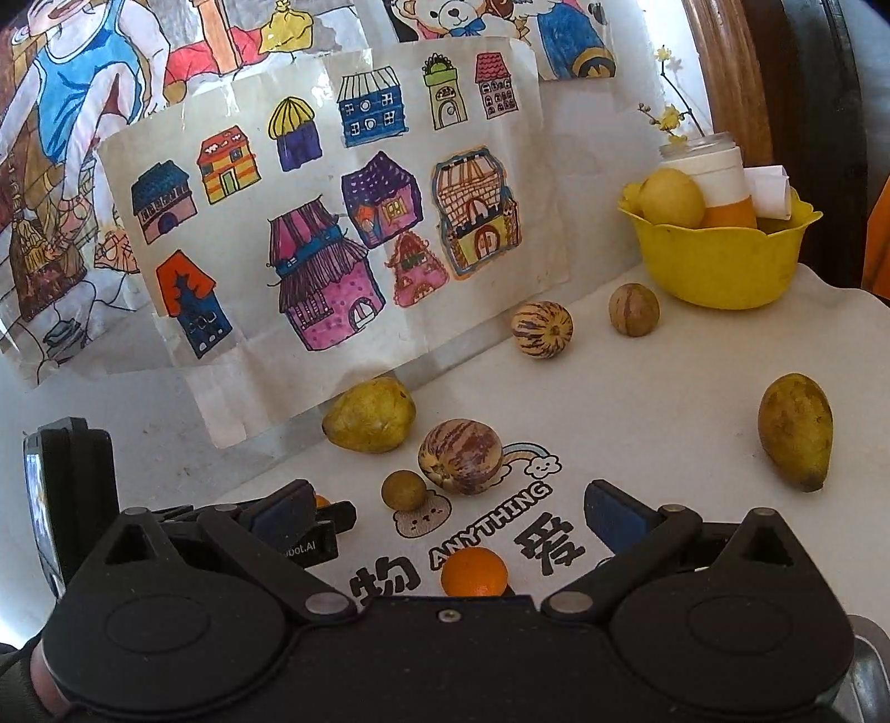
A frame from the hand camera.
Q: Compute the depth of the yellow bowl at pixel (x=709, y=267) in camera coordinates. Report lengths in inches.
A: About 11.6 inches from the camera.
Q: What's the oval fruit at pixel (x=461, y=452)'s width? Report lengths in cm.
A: That'd be about 5.1 centimeters.
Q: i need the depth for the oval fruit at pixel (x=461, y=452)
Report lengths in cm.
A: It's roughly 24.0 centimeters from the lens.
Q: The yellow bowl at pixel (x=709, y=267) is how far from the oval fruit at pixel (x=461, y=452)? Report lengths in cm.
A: Around 26.2 centimeters.
